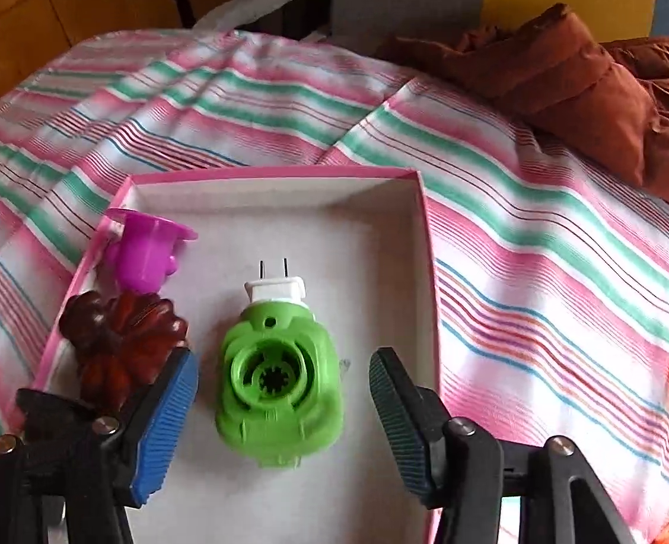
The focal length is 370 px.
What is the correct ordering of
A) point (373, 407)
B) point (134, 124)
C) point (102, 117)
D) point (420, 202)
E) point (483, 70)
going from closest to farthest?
point (373, 407), point (420, 202), point (483, 70), point (134, 124), point (102, 117)

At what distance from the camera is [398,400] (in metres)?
0.09

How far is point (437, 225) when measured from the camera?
0.21 m

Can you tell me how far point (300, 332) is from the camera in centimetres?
13.8

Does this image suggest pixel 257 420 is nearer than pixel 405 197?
Yes

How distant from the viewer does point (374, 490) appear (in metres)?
0.14

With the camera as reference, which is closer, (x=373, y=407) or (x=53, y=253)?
(x=373, y=407)

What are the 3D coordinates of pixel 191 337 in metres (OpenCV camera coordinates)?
(-0.074, 0.035, 0.178)

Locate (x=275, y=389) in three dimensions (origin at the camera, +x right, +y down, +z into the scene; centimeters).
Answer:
(-2.2, 4.5, 13.3)

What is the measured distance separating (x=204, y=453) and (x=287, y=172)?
0.16m

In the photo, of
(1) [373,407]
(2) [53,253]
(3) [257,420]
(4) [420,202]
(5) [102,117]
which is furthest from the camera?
(5) [102,117]

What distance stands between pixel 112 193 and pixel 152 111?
0.10m

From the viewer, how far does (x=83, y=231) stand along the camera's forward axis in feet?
0.75

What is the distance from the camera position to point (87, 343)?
0.12 m

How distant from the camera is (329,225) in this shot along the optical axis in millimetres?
212

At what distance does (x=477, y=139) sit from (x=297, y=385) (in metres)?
0.23

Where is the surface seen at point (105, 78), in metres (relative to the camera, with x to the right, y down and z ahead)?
(-0.306, -0.267, 0.375)

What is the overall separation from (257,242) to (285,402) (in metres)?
0.11

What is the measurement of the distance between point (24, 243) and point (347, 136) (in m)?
0.27

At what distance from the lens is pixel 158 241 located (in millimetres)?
176

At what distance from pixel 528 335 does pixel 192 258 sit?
19.5 cm

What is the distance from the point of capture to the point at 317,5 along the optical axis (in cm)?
77.3

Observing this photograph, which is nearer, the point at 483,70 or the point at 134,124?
the point at 483,70
